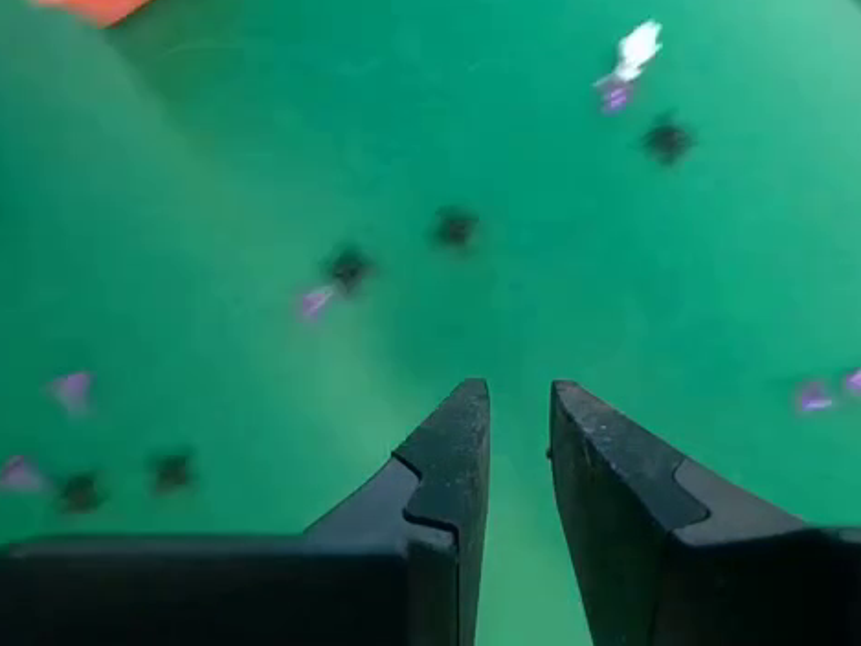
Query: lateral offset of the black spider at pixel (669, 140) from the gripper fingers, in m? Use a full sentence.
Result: Lining my fingers up with the black spider at pixel (669, 140) takes a sideways move of 0.108 metres right.
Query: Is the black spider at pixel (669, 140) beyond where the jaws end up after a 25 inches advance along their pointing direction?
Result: No
